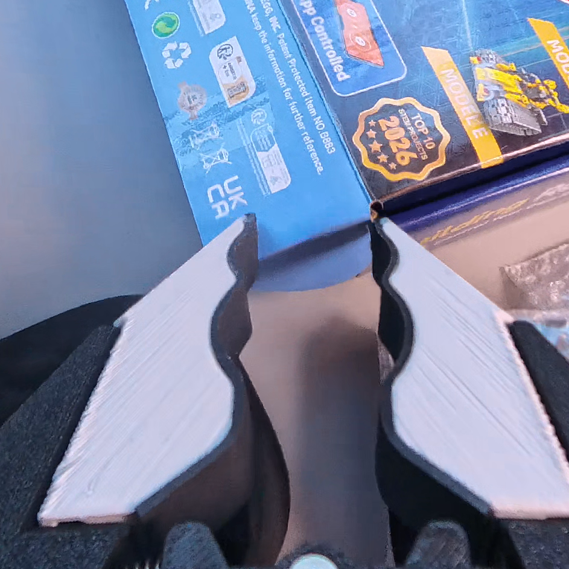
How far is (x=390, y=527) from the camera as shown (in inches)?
7.28

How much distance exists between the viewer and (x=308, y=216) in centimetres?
14.9

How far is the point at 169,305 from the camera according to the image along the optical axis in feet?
0.33

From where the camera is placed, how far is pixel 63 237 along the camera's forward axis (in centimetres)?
21.9

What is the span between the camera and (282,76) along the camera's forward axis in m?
0.16

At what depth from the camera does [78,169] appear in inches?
8.99

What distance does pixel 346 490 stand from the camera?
190 mm

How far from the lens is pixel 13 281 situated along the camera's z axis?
0.703ft
